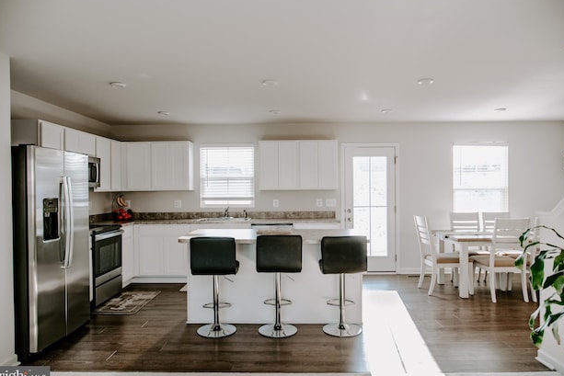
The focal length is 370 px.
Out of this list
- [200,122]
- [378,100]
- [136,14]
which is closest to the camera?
[136,14]

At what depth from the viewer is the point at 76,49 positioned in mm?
2883

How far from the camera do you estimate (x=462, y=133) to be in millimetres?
6101

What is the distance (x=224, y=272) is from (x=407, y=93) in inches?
113

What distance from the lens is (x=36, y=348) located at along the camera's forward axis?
3008 mm

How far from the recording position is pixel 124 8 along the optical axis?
2255 mm

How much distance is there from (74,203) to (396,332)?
3300 millimetres

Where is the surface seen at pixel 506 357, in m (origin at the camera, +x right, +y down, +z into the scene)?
(1.84, 1.39, 3.01)

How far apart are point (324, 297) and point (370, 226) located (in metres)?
2.61

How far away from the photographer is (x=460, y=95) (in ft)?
14.3

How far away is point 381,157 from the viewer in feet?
20.1

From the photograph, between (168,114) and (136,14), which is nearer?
(136,14)

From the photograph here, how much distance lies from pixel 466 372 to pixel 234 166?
4.42 m

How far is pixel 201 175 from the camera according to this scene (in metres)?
6.16

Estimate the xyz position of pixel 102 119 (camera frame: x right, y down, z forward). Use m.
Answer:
(-2.81, -1.06, 5.75)

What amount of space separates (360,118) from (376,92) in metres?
1.51

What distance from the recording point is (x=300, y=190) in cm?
617

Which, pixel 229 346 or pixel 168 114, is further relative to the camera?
pixel 168 114

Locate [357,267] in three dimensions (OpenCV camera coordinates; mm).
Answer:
(684, 718, 3333)

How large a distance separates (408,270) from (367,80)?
3549mm

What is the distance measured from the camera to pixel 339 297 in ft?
11.7

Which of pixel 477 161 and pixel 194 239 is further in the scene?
pixel 477 161

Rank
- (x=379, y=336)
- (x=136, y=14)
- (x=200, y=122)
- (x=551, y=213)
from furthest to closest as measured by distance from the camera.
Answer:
(x=200, y=122)
(x=379, y=336)
(x=551, y=213)
(x=136, y=14)
